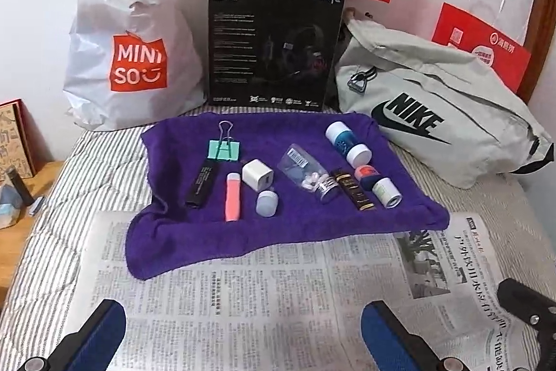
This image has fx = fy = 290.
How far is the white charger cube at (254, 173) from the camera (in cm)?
36.9
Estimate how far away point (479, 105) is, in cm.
31.5
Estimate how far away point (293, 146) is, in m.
0.365
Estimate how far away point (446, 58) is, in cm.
33.7
